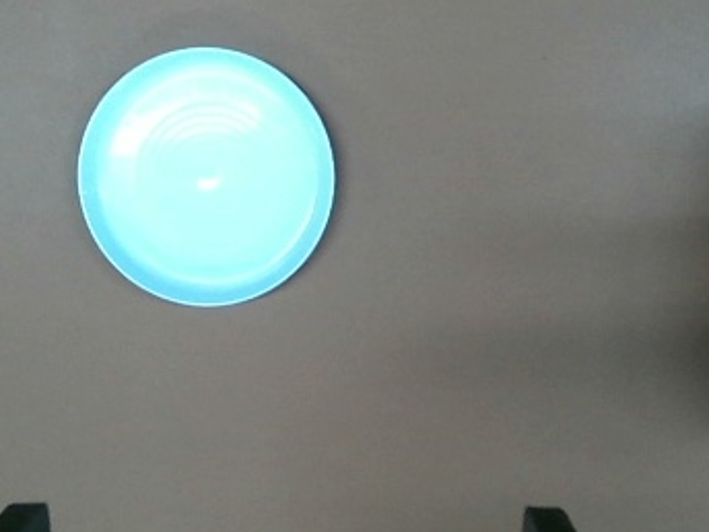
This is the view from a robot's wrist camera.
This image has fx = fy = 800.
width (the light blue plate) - 18.6 centimeters
